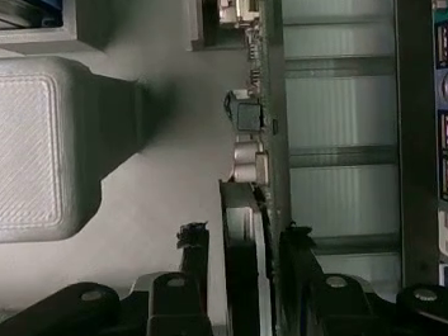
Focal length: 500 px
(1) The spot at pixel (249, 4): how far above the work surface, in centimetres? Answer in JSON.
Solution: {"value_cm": 8.0}
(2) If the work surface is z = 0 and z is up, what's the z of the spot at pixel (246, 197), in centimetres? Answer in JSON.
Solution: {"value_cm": 7.2}
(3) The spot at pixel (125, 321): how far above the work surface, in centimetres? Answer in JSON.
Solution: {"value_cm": 12.0}
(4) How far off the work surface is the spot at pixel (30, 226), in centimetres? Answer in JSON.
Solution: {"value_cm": 14.2}
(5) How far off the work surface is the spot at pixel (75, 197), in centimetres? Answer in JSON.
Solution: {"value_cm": 14.0}
